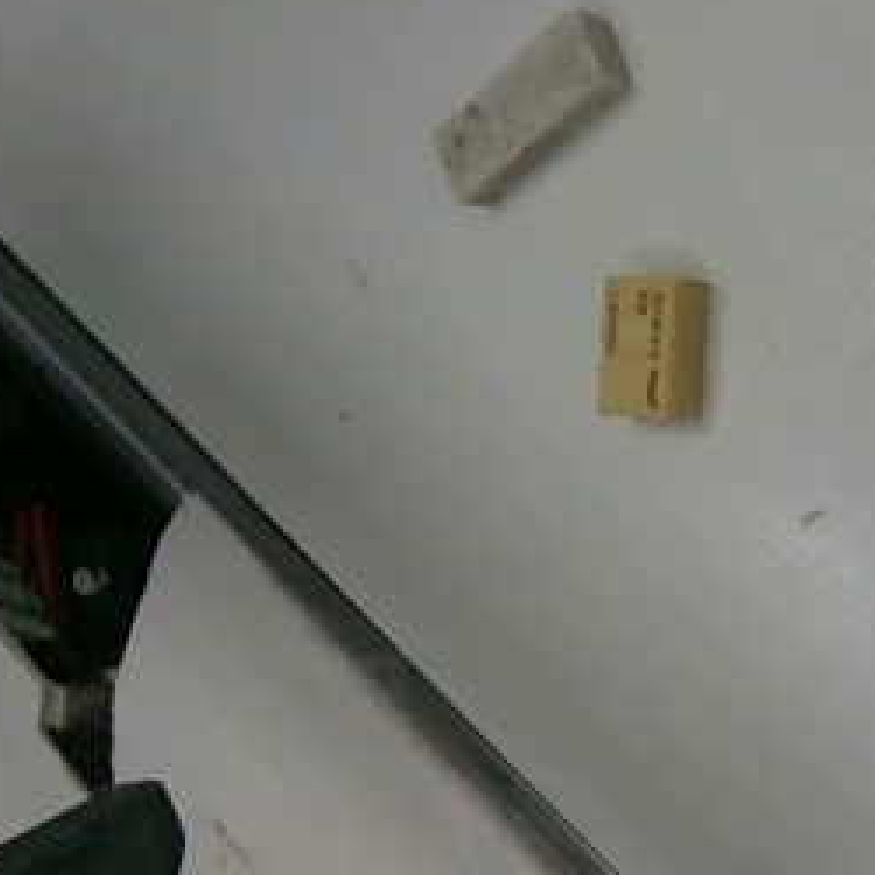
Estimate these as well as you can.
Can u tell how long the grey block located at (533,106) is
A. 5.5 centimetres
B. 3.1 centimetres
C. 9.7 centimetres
A. 5.5 centimetres
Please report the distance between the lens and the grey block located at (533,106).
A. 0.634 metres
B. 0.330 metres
B. 0.330 metres
